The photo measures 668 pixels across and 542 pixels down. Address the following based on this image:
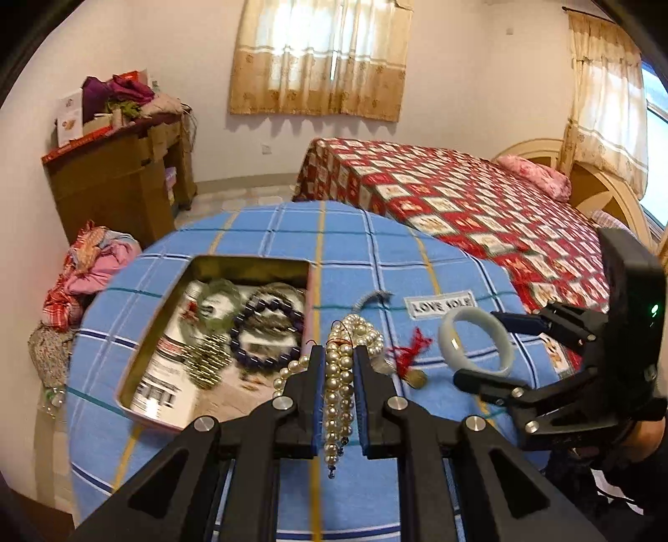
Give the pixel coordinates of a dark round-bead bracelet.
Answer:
[267,329]

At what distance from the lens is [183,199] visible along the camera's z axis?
1.65 m

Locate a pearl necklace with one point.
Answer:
[340, 375]

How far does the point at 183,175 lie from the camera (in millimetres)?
1519

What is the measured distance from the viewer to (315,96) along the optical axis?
5.449ft

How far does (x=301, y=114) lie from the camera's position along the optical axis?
1.80 m

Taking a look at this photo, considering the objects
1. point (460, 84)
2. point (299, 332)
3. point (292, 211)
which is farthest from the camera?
point (460, 84)

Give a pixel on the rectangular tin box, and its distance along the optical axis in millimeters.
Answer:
(154, 346), 196 millimeters

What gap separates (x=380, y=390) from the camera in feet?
0.28

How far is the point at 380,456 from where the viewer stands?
66mm

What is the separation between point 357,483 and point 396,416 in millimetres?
132

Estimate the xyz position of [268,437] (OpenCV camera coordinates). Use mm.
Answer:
(-20, 43, 62)

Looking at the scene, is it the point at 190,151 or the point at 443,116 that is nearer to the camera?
the point at 190,151

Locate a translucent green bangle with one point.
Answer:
(219, 304)

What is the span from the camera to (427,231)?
505 millimetres

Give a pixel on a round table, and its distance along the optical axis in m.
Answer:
[259, 233], 0.387 m

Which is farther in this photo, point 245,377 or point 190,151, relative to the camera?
point 190,151

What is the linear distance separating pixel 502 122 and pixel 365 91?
1.39 meters

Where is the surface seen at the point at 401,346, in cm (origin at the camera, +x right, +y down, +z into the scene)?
(6.7, 6.2, 25.9)

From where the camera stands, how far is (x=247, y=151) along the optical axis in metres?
1.89

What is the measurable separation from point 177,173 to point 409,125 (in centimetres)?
210.4

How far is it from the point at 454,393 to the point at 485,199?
0.80 metres
